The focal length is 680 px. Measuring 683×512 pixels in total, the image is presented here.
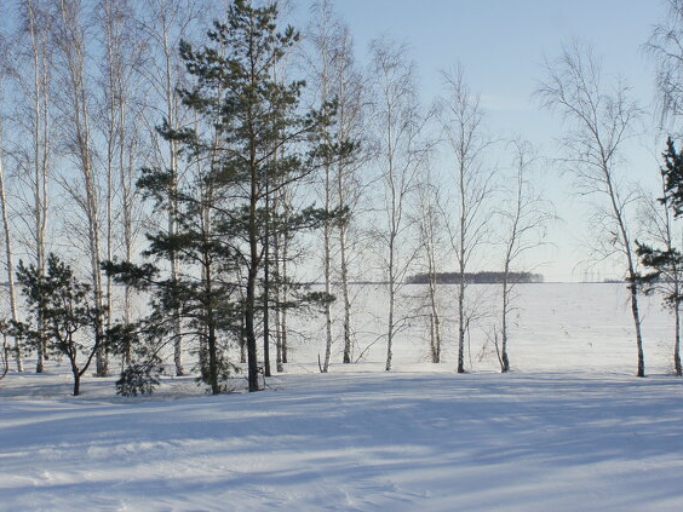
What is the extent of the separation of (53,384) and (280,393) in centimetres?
823

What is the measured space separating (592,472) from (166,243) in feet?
36.9

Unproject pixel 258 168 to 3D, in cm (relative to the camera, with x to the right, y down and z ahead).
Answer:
(-211, -215, 1705)

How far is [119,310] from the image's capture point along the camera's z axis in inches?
1085

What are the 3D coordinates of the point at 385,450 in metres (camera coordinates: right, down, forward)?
(0.59, 2.71, 9.34)

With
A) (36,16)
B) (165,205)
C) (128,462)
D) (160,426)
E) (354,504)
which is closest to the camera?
(354,504)

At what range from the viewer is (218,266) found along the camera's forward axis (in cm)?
1759

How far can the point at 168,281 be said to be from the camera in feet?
54.1

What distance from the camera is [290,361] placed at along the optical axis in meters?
27.3

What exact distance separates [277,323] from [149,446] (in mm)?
10485

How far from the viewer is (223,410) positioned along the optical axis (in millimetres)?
12240

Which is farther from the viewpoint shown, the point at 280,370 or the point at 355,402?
the point at 280,370

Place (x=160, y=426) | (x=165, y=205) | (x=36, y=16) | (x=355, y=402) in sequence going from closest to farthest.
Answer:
(x=160, y=426) → (x=355, y=402) → (x=165, y=205) → (x=36, y=16)

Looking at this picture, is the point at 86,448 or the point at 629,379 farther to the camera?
the point at 629,379

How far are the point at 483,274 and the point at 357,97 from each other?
9.25 m

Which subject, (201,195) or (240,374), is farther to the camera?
(240,374)

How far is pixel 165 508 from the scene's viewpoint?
21.9 feet

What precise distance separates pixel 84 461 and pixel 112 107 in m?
15.4

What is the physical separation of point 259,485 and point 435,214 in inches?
856

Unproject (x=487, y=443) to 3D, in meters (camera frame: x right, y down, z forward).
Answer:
(2.05, 2.68, 9.70)

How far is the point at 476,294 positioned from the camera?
64103 mm

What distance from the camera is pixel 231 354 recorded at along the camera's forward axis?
30.3 metres

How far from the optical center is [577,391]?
14997 mm
